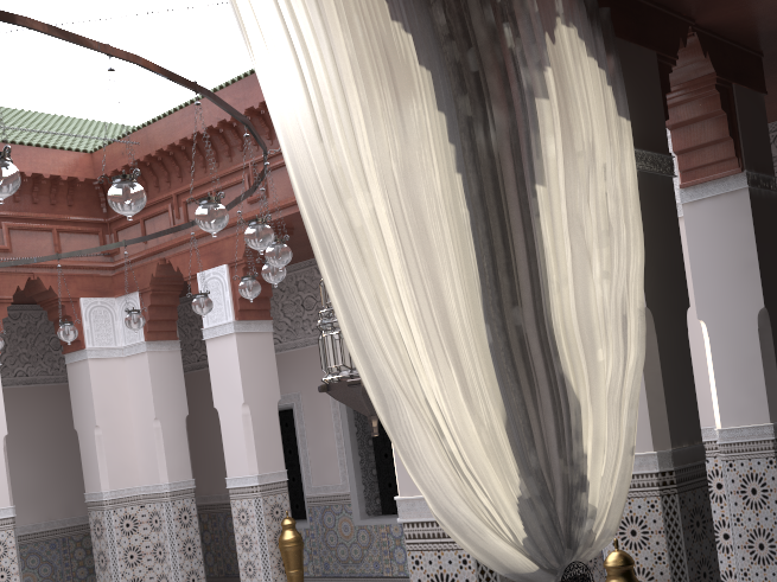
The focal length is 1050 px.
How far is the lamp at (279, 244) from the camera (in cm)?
307.6
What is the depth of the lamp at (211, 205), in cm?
246.1
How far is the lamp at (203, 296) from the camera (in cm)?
393.7
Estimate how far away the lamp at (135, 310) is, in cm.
414.3
